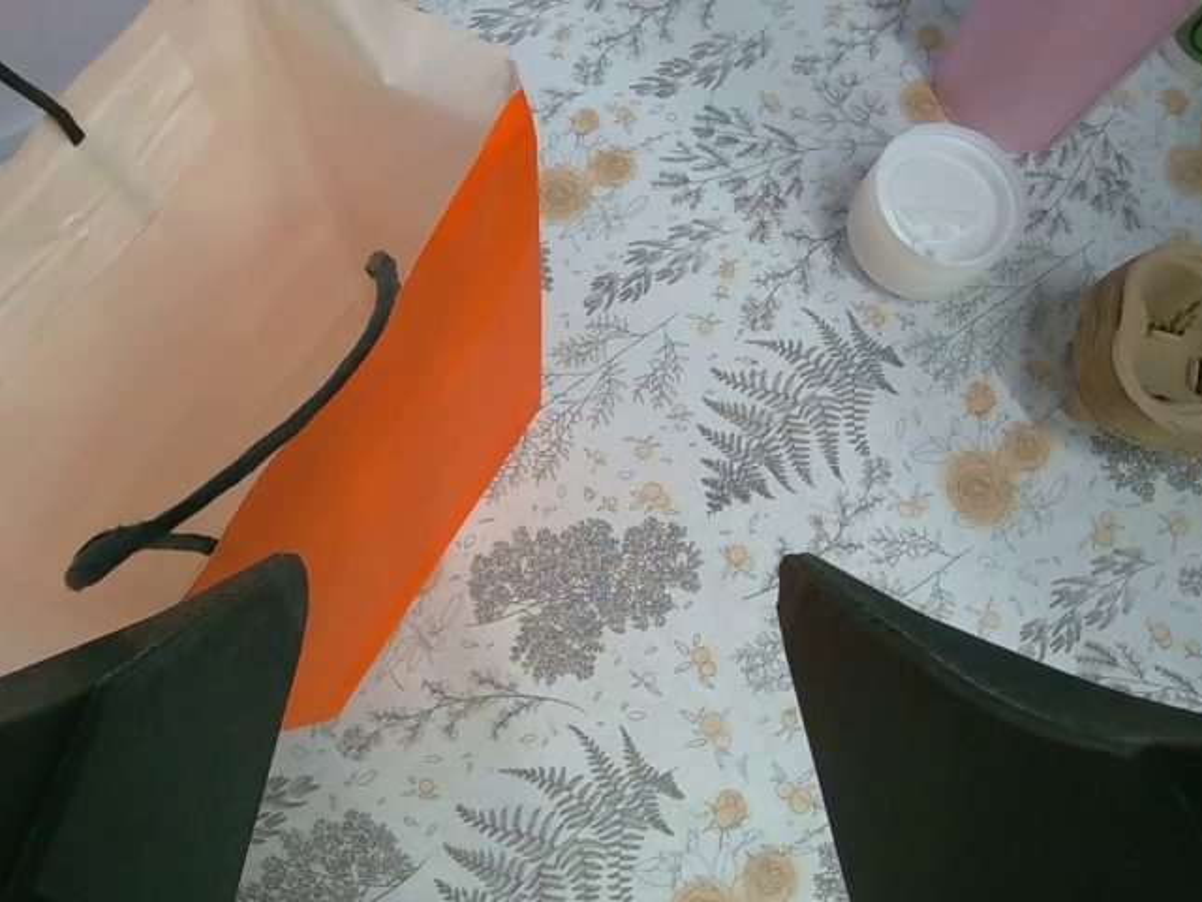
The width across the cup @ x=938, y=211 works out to 11cm.
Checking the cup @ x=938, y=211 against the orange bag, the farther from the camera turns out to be the cup.
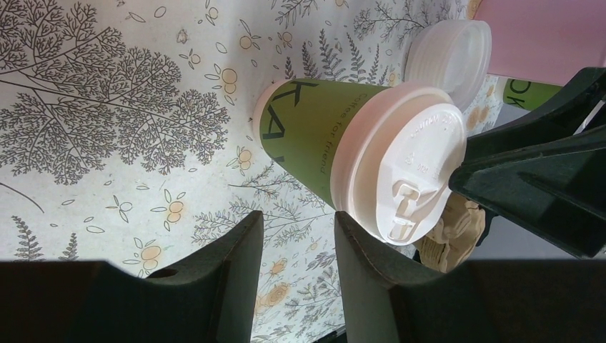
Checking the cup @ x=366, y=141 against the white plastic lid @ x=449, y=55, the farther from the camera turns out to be the white plastic lid.
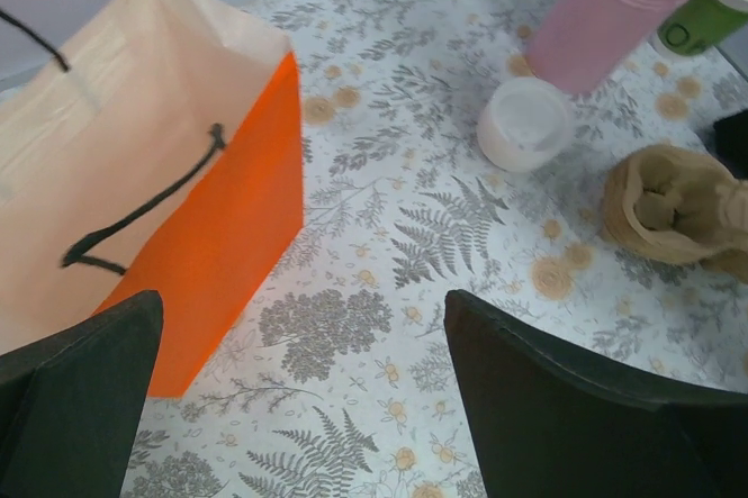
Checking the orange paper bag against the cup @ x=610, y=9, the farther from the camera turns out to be the cup.
